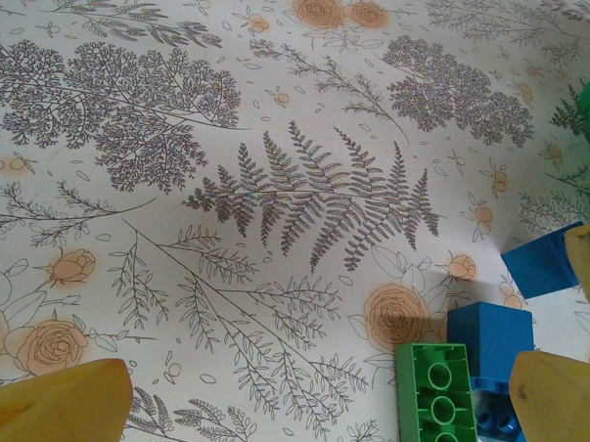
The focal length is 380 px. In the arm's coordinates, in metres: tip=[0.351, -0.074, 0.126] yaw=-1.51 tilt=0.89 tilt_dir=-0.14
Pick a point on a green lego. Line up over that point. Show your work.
Green lego: pixel (436, 413)
Spot straight below the gripper: (267, 388)
Error right in the image ~ 0.083 m
Error up in the image ~ -0.013 m
Image right, in the arm's axes = (cos(yaw), sin(yaw)) = (cos(-1.51), sin(-1.51)) = (0.061, -0.998)
Image up, in the arm's axes = (-sin(yaw), cos(yaw)) = (0.998, 0.061)
Move = error right * image right + error up * image up = 0.083 * (0.061, -0.998) + (-0.013) * (0.998, 0.061) = (-0.008, -0.084) m
Target = tip + move = (0.351, -0.074) + (-0.008, -0.084) = (0.343, -0.158) m
Distance to move = sqrt((-0.008)**2 + (-0.084)**2) = 0.084 m
Already lined up (within 0.02 m)? 0.084 >= 0.02, so no
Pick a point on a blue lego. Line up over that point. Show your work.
Blue lego: pixel (538, 264)
Spot straight below the gripper: (267, 388)
Error right in the image ~ 0.154 m
Error up in the image ~ 0.066 m
Image right, in the arm's axes = (cos(yaw), sin(yaw)) = (cos(-1.51), sin(-1.51)) = (0.061, -0.998)
Image up, in the arm's axes = (-sin(yaw), cos(yaw)) = (0.998, 0.061)
Move = error right * image right + error up * image up = 0.154 * (0.061, -0.998) + 0.066 * (0.998, 0.061) = (0.075, -0.150) m
Target = tip + move = (0.351, -0.074) + (0.075, -0.150) = (0.426, -0.224) m
Distance to move = sqrt(0.075**2 + (-0.150)**2) = 0.168 m
Already lined up (within 0.02 m)? 0.168 >= 0.02, so no
